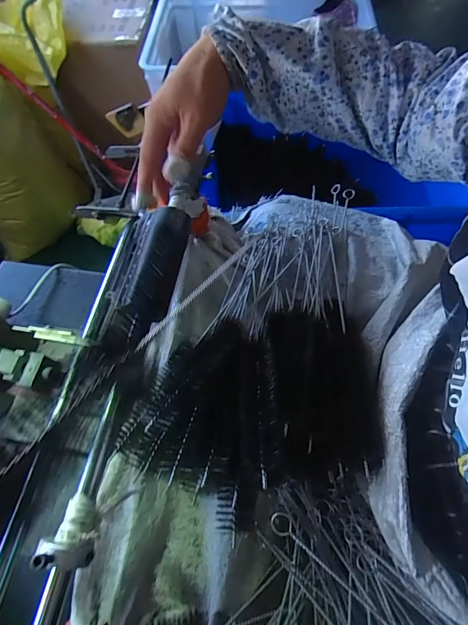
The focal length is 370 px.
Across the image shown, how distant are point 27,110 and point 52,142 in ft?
0.463

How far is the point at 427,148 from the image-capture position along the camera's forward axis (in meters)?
0.280

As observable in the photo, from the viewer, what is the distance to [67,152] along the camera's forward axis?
1.294 m

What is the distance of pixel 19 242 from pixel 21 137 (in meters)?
0.365

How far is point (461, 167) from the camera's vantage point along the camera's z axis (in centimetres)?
27.6

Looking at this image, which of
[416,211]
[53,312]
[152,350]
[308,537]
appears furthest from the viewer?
[416,211]

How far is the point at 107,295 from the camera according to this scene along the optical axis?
1.262 ft

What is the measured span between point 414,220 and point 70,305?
1.984 ft

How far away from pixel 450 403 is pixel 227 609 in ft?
0.878

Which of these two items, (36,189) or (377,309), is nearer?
(377,309)

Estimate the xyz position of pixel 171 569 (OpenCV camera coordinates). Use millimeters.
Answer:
(-59, 246, 388)

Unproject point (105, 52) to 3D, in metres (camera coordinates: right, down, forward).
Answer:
(-0.361, -0.731, 0.998)

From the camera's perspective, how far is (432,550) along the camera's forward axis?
0.292 m

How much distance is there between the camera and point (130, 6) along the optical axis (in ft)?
3.345

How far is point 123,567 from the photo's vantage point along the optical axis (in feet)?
1.215

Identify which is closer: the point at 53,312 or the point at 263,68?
the point at 263,68

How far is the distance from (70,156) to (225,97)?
1.243 meters

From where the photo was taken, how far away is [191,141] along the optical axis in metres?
0.295

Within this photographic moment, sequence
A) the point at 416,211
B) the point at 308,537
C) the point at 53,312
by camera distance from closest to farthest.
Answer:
the point at 308,537
the point at 53,312
the point at 416,211

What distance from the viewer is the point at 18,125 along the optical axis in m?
1.043

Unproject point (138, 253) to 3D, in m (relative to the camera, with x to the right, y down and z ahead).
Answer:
(-0.100, -0.065, 0.395)

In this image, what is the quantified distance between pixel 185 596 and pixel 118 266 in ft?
1.074

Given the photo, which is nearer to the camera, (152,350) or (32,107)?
(152,350)
